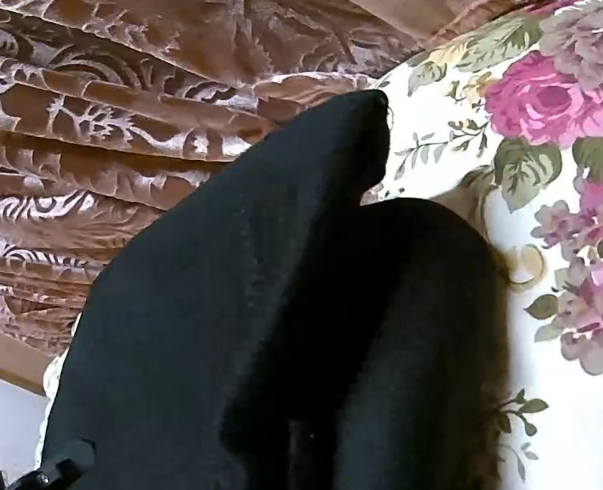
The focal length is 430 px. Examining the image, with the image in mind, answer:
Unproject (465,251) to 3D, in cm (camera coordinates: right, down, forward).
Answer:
(4.6, 0.1, 11.6)

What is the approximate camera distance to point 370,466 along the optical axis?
0.082m

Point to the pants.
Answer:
[275,315]

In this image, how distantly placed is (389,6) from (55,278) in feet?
2.077

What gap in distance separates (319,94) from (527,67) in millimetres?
170

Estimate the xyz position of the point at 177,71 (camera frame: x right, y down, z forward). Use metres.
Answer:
(-0.101, -0.147, 0.324)

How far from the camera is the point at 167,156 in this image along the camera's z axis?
1.291ft

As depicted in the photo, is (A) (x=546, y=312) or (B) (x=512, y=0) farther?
(B) (x=512, y=0)

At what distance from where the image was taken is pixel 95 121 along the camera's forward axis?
1.163 feet

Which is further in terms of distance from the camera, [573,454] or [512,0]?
[512,0]

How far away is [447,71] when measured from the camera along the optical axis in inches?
7.40

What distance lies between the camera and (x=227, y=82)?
0.961 ft

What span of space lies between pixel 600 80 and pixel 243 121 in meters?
0.293

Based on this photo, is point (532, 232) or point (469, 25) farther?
point (469, 25)

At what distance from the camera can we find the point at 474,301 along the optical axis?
106 millimetres

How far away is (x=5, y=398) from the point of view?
146.0 cm

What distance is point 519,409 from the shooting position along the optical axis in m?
0.088

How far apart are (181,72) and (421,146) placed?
0.235 metres
